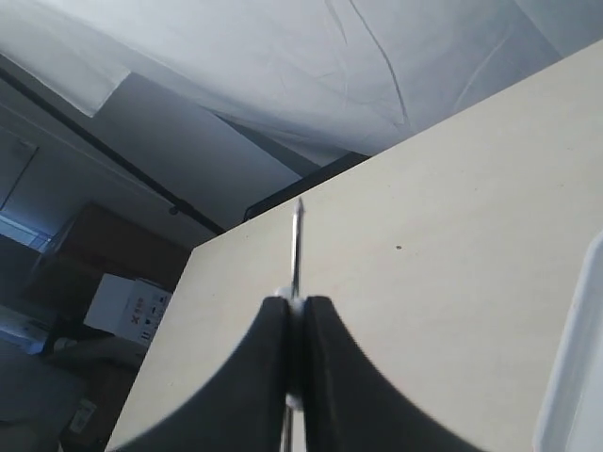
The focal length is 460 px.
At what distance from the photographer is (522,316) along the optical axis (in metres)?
0.37

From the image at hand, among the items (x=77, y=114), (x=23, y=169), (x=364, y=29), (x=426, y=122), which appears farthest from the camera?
(x=23, y=169)

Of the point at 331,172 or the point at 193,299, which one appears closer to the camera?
the point at 193,299

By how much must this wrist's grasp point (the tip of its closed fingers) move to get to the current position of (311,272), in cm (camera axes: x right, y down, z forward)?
(1.7, 6.2, 54.2)

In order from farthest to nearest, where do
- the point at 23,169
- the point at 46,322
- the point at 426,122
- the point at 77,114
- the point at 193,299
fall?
the point at 46,322, the point at 23,169, the point at 77,114, the point at 193,299, the point at 426,122

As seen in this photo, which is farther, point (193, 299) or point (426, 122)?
point (193, 299)

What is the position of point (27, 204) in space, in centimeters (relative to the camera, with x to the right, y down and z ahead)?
(-135.0, -1.1, 232.4)

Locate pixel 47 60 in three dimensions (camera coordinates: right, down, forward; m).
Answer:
(-0.547, -0.317, 1.015)

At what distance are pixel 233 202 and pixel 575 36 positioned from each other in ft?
4.08

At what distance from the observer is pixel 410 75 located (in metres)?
0.75

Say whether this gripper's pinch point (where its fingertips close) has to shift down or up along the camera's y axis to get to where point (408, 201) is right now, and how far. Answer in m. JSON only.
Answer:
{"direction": "up", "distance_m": 0.039}

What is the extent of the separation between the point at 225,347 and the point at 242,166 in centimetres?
80.8

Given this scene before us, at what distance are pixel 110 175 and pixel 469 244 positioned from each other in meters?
1.69

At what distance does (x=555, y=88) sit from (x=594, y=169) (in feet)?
0.43

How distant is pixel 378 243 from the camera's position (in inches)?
22.64

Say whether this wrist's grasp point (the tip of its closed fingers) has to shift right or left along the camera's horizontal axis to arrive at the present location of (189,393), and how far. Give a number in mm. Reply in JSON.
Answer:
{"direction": "left", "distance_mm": 176}

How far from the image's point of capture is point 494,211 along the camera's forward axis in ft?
1.50

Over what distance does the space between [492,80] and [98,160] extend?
1510 millimetres

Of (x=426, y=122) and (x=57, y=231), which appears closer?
(x=426, y=122)

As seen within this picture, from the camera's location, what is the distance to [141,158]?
158.0 centimetres

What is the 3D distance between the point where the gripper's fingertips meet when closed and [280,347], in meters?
0.03

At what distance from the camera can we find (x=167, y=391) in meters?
0.82

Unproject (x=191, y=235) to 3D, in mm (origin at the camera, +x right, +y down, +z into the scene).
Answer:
(-503, 135, 2161)

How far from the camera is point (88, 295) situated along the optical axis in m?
2.12

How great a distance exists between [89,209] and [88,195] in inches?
2.70

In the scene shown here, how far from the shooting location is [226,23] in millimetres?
759

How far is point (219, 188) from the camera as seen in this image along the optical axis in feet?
5.32
